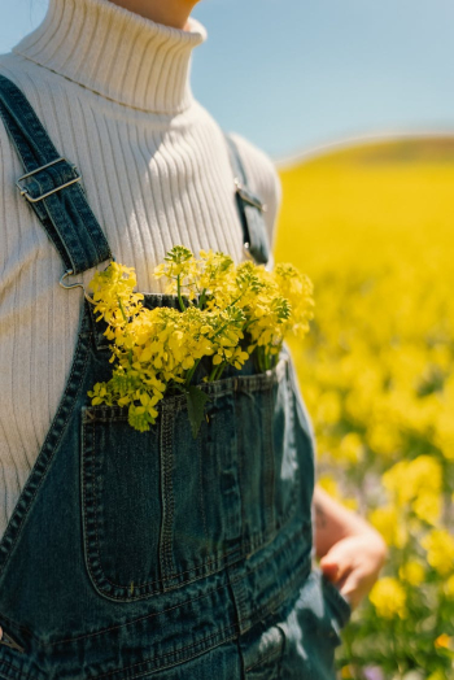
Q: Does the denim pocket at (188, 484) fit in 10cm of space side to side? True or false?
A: false
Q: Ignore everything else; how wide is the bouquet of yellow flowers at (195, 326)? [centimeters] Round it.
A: 19cm
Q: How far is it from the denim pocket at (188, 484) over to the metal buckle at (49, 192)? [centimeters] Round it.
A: 26cm
